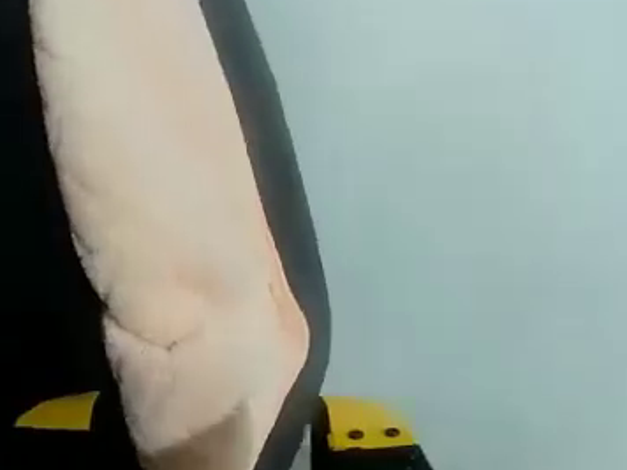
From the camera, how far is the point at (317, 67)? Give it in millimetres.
532 mm
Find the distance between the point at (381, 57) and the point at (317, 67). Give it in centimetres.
10.1 cm
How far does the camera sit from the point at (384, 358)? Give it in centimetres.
55.3 cm
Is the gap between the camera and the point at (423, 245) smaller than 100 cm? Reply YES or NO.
YES
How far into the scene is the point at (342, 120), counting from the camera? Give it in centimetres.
53.4 cm
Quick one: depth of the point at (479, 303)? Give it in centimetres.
51.9 cm
